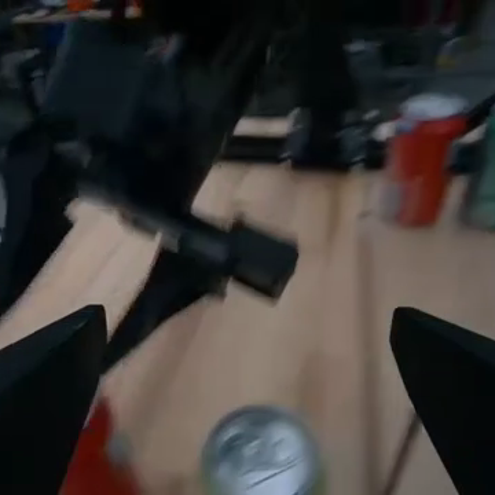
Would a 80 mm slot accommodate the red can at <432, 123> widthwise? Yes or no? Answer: yes
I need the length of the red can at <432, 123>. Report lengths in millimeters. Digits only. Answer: 136
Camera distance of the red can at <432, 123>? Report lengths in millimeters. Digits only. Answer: 415
